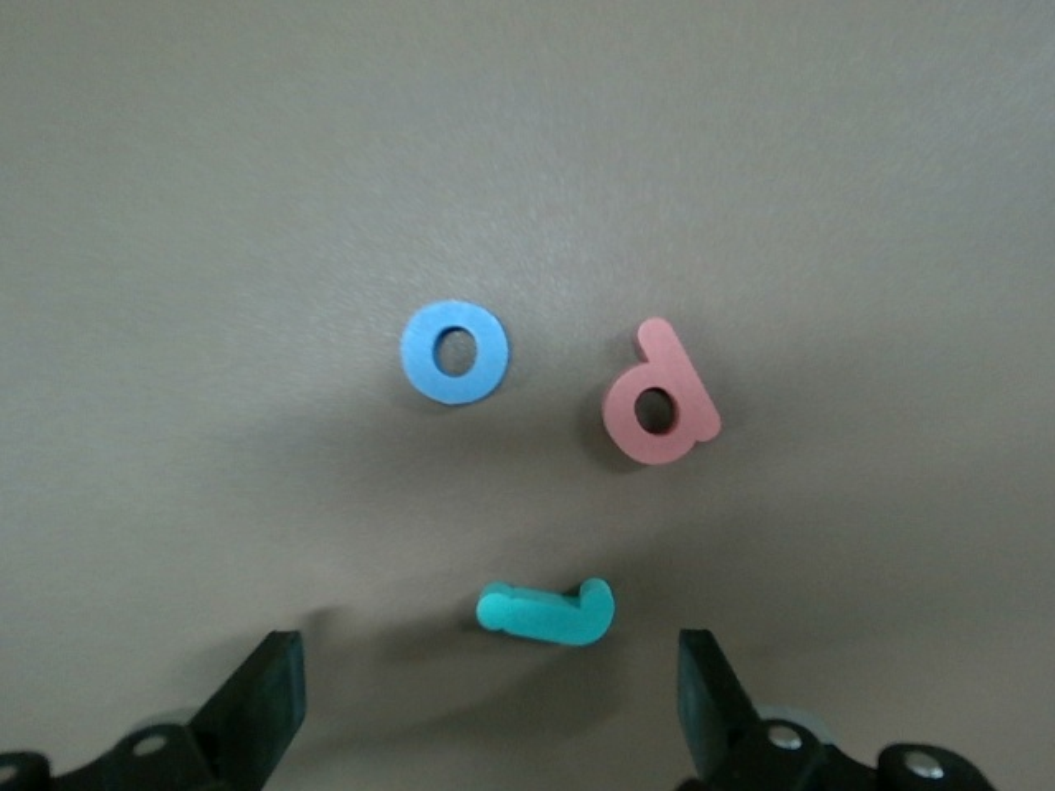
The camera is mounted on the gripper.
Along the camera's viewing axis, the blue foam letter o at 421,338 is 15.1cm out.
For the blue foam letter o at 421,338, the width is 2.5cm.
